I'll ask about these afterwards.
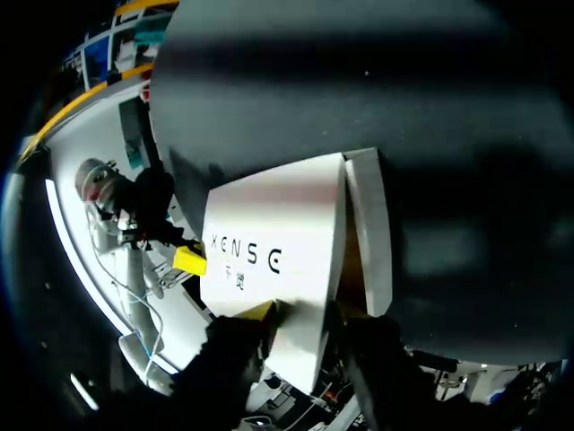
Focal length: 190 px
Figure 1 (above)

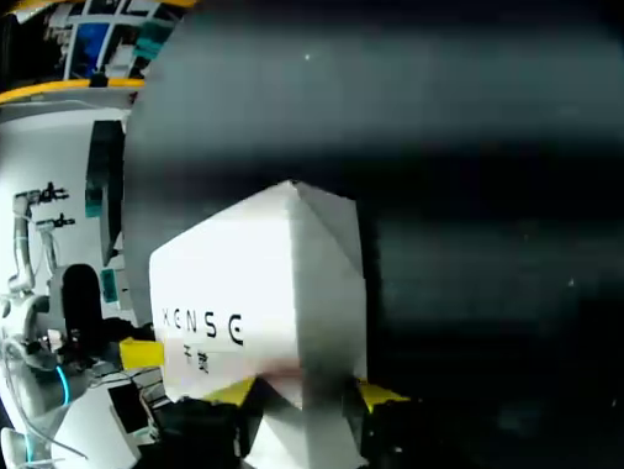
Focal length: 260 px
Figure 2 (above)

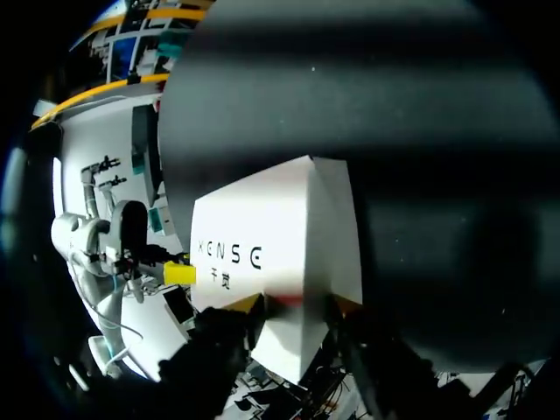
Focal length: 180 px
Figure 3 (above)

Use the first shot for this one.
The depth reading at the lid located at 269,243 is 5.3 inches.
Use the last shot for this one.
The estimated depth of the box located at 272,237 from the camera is 4.3 inches.
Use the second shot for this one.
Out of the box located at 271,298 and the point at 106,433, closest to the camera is the box located at 271,298.
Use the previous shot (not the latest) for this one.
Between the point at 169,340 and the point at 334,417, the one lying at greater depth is the point at 169,340.
